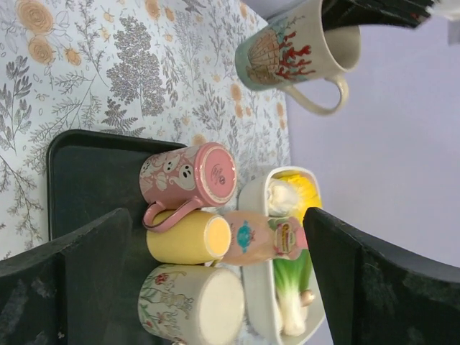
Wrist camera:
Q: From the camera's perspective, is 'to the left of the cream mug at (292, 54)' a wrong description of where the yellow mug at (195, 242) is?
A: no
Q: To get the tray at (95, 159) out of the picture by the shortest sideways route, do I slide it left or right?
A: left
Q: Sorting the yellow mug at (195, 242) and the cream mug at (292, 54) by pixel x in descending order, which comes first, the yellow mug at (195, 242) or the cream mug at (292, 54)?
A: the cream mug
